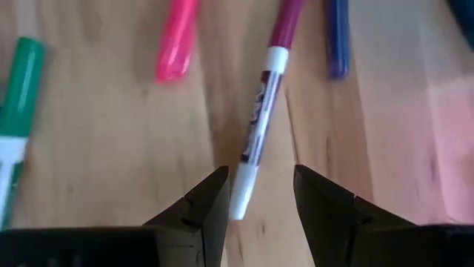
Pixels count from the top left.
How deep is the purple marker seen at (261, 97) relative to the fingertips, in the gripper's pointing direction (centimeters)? Roughly 2.8 cm ahead of the tips.
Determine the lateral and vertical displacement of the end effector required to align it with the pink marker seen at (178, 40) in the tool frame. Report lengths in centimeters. Aligning the claw with the pink marker seen at (178, 40) in the end effector's frame takes 4.2 cm left and 5.7 cm up.
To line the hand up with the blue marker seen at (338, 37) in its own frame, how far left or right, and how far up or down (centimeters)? The in-plane displacement from the gripper axis to the blue marker seen at (338, 37) amounts to 4.3 cm right and 5.9 cm up.
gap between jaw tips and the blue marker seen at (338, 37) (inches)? I'd put it at 3.4 in.
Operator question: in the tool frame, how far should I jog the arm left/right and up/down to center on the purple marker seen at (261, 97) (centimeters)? The in-plane displacement from the gripper axis to the purple marker seen at (261, 97) amounts to 0.1 cm left and 2.9 cm up.
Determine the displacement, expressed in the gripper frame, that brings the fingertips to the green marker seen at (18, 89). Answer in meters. The hand-frame displacement from the fingertips to the green marker seen at (18, 89) is 0.114 m left, 0.036 m up and 0.014 m forward.
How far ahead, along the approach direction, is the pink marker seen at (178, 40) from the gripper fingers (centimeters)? The pink marker seen at (178, 40) is 3.2 cm ahead.
